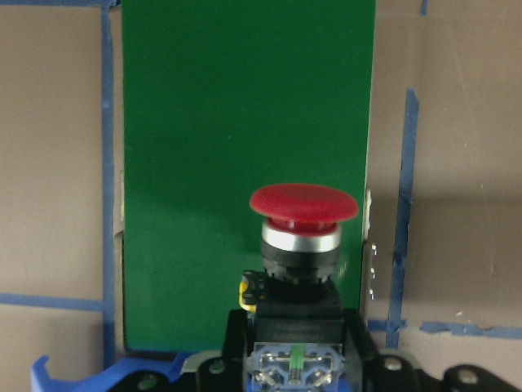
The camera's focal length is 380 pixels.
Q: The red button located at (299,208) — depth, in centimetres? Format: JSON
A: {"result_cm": 13.5}
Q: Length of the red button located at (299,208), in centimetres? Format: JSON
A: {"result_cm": 3.9}
